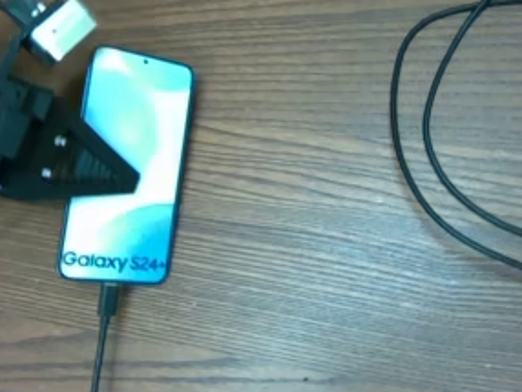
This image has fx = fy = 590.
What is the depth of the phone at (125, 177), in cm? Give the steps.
Real size ≈ 16.7 cm
Endpoints: (111, 281), (143, 55)
Size in the image = sqrt((143 - 111)^2 + (281 - 55)^2) = 228 px
Depth = focal length * real size / size in the image = 590 * 16.7 / 228 = 43.2 cm
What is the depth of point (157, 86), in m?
0.445
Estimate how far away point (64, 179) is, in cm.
37.4
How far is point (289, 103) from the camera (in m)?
0.444
